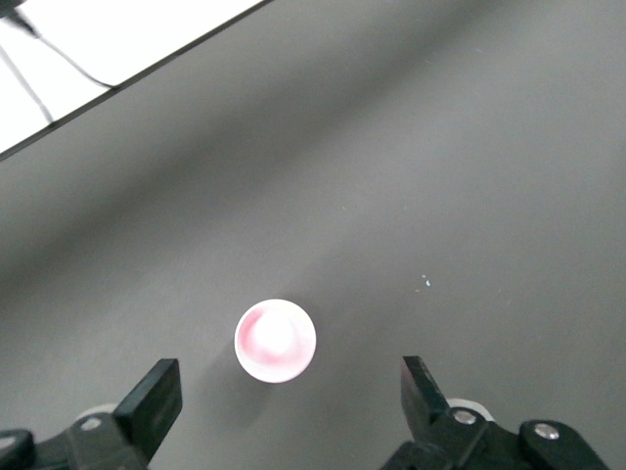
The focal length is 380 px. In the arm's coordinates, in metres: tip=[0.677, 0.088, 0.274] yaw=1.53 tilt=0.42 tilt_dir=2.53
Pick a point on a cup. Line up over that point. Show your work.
Cup: pixel (276, 341)
Going straight down, the gripper lands at: (256, 362)
Offset right in the picture ≈ 0.018 m
Offset up in the picture ≈ 0.018 m
Picture right, in the arm's axes = (cos(yaw), sin(yaw)) = (cos(1.53), sin(1.53)) = (0.041, 0.999)
Picture up, in the arm's axes = (-sin(yaw), cos(yaw)) = (-0.999, 0.041)
Move = offset right * picture right + offset up * picture up = 0.018 * (0.041, 0.999) + 0.018 * (-0.999, 0.041) = (-0.017, 0.019) m
Target = tip + move = (0.677, 0.088) + (-0.017, 0.019) = (0.660, 0.107) m
Distance to move = sqrt((-0.017)^2 + 0.019^2) = 0.025 m
Already lined up (within 0.02 m)? 0.025 >= 0.02, so no
